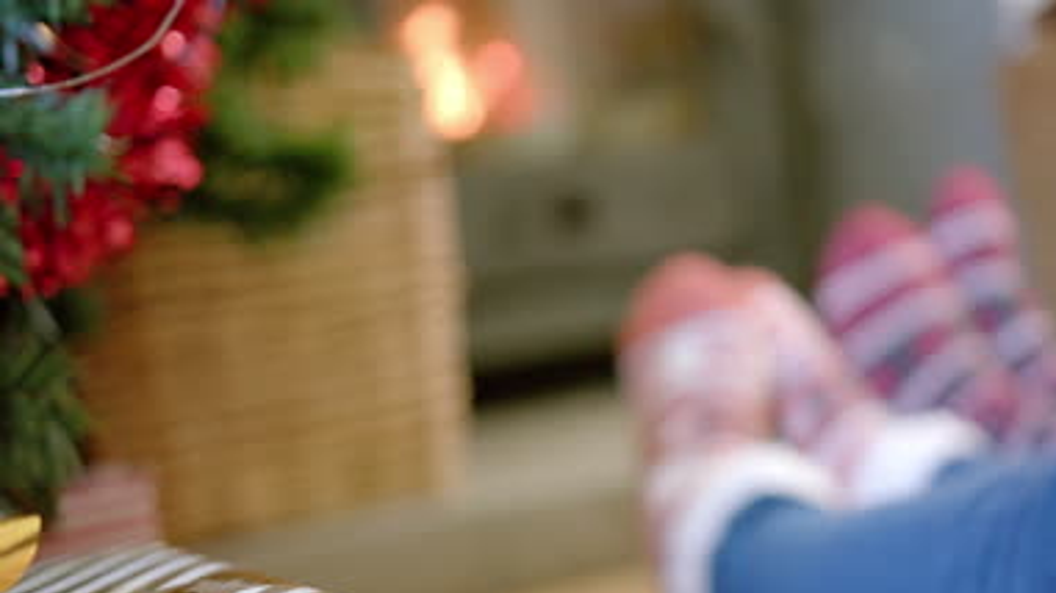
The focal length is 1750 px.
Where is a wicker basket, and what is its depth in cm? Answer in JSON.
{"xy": [295, 336], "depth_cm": 179.9}
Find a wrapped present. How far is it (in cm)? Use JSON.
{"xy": [103, 514], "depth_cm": 139.7}
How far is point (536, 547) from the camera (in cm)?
187.1
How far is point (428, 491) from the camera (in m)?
1.888
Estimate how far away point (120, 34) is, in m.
1.084
